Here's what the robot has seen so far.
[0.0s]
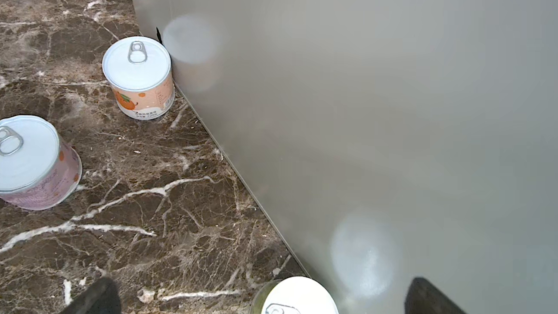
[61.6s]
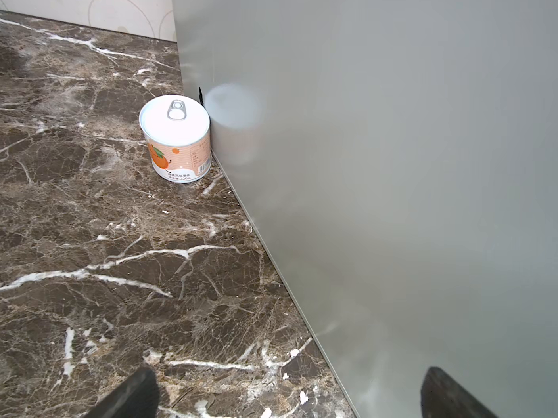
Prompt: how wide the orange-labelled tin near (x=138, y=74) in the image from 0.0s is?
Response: Best guess: 2.7 inches.

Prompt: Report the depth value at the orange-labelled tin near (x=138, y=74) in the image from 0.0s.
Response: Somewhere near 13.2 inches.

